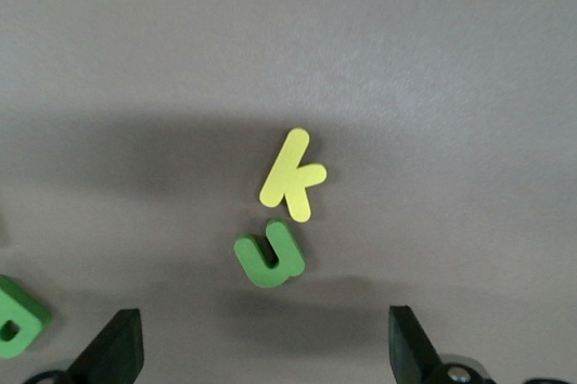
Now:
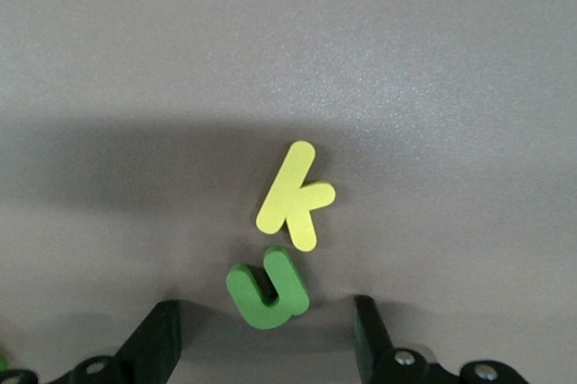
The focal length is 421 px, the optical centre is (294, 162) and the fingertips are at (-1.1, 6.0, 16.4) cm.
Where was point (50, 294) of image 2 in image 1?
[86, 258]
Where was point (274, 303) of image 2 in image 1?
[275, 266]
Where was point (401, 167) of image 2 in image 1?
[384, 151]
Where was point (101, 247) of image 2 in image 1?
[128, 219]
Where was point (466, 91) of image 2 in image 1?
[441, 85]
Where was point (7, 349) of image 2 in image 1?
[51, 304]
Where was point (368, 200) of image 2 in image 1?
[356, 179]
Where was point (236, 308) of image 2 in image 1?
[243, 271]
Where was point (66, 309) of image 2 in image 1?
[100, 272]
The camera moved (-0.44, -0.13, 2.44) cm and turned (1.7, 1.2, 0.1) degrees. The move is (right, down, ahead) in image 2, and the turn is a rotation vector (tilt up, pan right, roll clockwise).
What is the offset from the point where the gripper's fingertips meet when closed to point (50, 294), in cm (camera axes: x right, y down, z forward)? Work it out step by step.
In image 1: (86, 258)
Lens distortion: small
Corrected for the turn = (86, 258) rotated by (-1.7, -1.2, -0.1) degrees = (74, 273)
Parallax in x = 74 - 50 = 24 px
Pixels from centre = 74 - 294 = -220 px
Depth = (focal length * move right - pixels from centre * move ahead) / parallax = (421 * (-0.44) - (-220) * 2.44) / 24 = (-185.24 - (-536.8)) / 24 = 351.56 / 24 = 14.6 cm
Right of the camera = (x - centre x) * depth / focal length = (50 - 294) * 14.6 / 421 = -8.5 cm
Down from the camera = (y - centre y) * depth / focal length = (294 - 162) * 14.6 / 421 = 4.6 cm
From the fingertips = (right, down, depth) - fingertips = (-8.5, 4.6, 14.6) - (-1.1, 6.0, 16.4) = (-7.4, -1.4, -1.8) cm
Between the fingers? no
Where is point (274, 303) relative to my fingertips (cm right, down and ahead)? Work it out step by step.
In image 1: (275, 266)
Lens distortion: small, but there's too little parallax to triangulate reliably
Estimated depth ~ 14.5 cm
Right of the camera = (x - centre x) * depth / focal length = (274 - 294) * 14.5 / 421 = -0.7 cm
Down from the camera = (y - centre y) * depth / focal length = (303 - 162) * 14.5 / 421 = 4.9 cm
From the fingertips = (right, down, depth) - fingertips = (-0.7, 4.9, 14.5) - (-1.1, 6.0, 16.4) = (0.4, -1.1, -1.9) cm
Between the fingers? maybe
